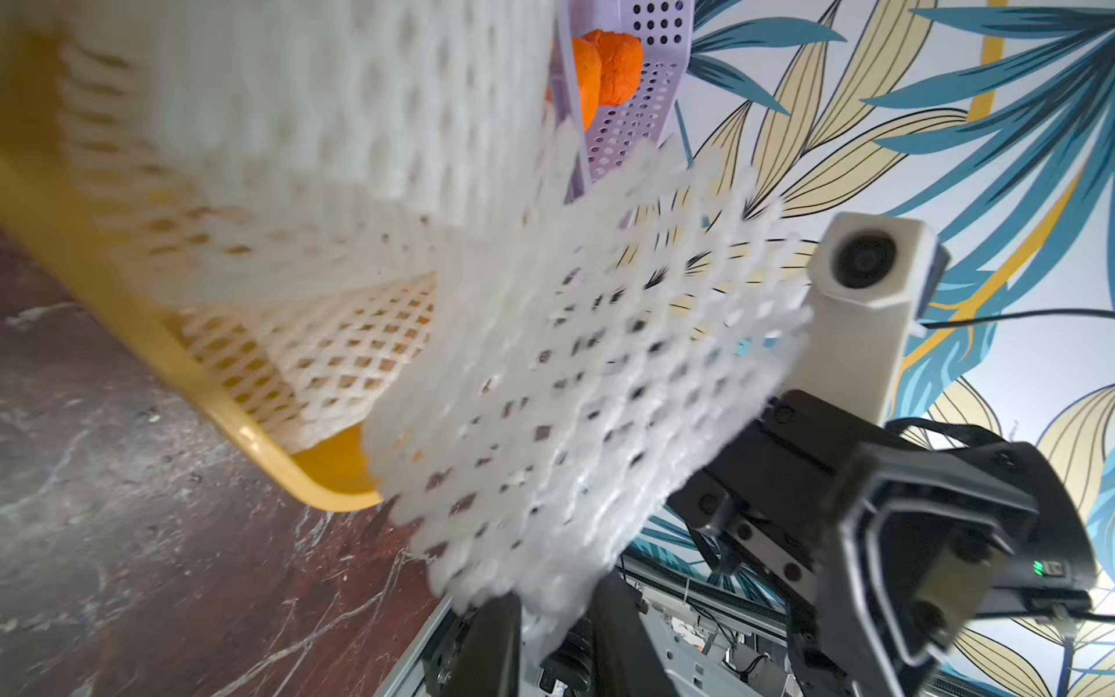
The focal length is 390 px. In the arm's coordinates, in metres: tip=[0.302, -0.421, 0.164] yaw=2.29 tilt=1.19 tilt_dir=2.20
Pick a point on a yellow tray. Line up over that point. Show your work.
Yellow tray: pixel (327, 477)
Spot straight below the gripper: (298, 461)
Error right in the image ≈ 0.004 m
Error up in the image ≈ -0.009 m
Image right, in the arm's axes = (cos(yaw), sin(yaw)) = (cos(2.29), sin(2.29)) = (-0.659, 0.752)
Image up, in the arm's axes = (-sin(yaw), cos(yaw)) = (-0.752, -0.659)
Move = error right × image right + error up × image up = 0.004 × (-0.659, 0.752) + (-0.009) × (-0.752, -0.659) = (0.004, 0.009) m
Goal = tip + move = (0.302, -0.421) + (0.004, 0.009) = (0.306, -0.412) m
Length of the move = √(0.004² + 0.009²) = 0.010 m
Already lined up (within 0.02 m)? 0.010 < 0.02, so yes
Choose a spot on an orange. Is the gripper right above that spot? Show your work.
Orange: pixel (621, 47)
Spot straight below the gripper: (298, 461)
Error right in the image ≈ 0.345 m
Error up in the image ≈ 0.123 m
Image right, in the arm's axes = (cos(yaw), sin(yaw)) = (cos(2.29), sin(2.29)) = (-0.659, 0.752)
Image up, in the arm's axes = (-sin(yaw), cos(yaw)) = (-0.752, -0.659)
Move = error right × image right + error up × image up = 0.345 × (-0.659, 0.752) + 0.123 × (-0.752, -0.659) = (-0.320, 0.178) m
Goal = tip + move = (0.302, -0.421) + (-0.320, 0.178) = (-0.018, -0.243) m
Length of the move = √((-0.320)² + 0.178²) = 0.366 m
Lined up (within 0.02 m)? 0.366 ≥ 0.02, so no
